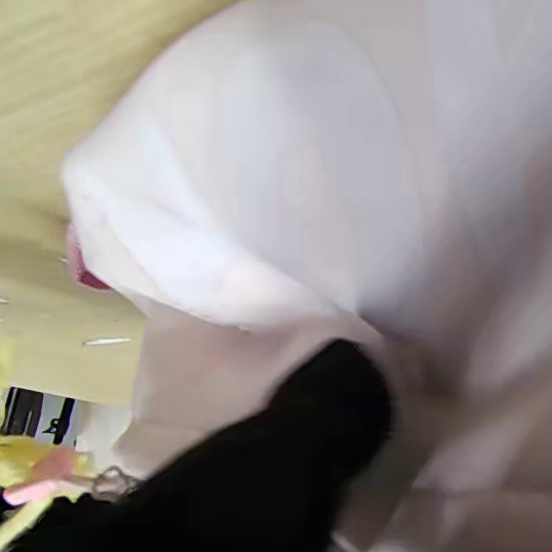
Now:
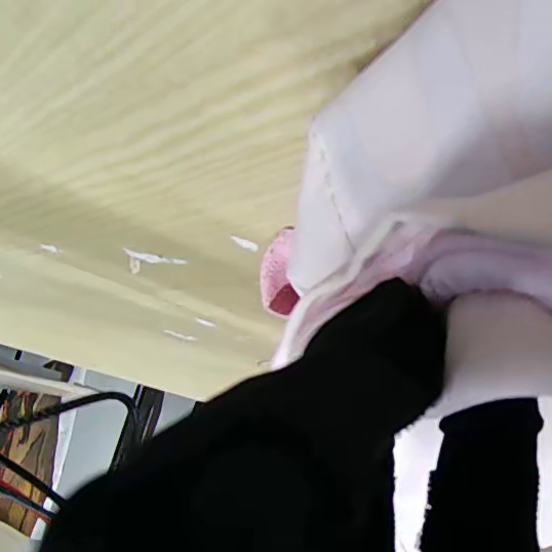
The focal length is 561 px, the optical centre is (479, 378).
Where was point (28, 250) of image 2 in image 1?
out of view
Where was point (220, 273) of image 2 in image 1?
out of view
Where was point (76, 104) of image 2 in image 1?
out of view
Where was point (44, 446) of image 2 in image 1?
out of view
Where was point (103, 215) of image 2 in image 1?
out of view
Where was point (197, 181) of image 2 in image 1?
out of view
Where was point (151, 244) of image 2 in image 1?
out of view
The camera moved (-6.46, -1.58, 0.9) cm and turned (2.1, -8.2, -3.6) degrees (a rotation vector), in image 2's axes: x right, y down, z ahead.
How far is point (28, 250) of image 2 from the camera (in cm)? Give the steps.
Match in image 1: out of view, so can't triangulate
Estimated depth ≈ 31.5 cm
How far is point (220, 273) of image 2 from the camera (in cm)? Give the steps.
Match in image 1: out of view, so can't triangulate
Estimated depth ≈ 28.9 cm
